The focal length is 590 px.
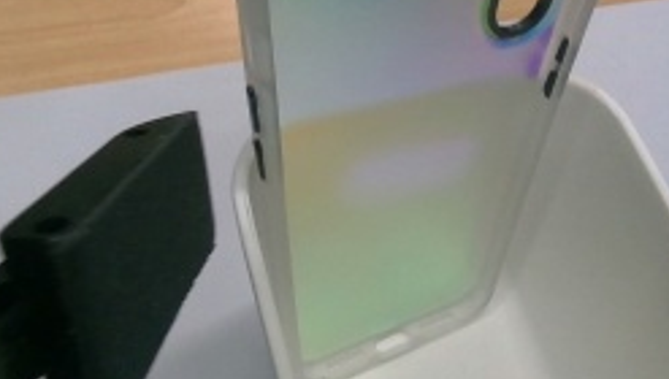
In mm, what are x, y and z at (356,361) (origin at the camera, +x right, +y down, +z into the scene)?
(8, 58, 197)

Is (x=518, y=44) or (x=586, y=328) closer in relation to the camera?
(x=518, y=44)

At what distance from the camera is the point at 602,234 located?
154mm

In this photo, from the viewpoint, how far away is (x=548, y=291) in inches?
7.37

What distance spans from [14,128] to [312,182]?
14.7 centimetres

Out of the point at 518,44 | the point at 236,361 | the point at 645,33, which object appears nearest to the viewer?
the point at 518,44

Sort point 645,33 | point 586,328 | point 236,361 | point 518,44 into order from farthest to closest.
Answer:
point 645,33 → point 236,361 → point 586,328 → point 518,44

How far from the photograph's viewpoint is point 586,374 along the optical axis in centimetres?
17.6

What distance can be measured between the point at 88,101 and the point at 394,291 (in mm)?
144

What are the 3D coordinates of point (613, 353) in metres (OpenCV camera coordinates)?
(0.080, 0.047, 0.159)

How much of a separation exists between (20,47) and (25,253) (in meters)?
0.24

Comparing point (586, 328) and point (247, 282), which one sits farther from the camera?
point (247, 282)

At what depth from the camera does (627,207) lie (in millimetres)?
142

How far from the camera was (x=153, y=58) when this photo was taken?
11.06 inches

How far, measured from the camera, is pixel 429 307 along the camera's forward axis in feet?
0.67

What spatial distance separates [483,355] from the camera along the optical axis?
0.654ft

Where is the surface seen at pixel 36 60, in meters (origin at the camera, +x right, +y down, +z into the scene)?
(-0.130, -0.057, 0.276)

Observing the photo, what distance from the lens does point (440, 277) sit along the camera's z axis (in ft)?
0.64

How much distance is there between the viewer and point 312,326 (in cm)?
18.4

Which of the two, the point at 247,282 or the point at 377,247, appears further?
the point at 247,282

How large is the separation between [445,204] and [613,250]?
0.05 metres
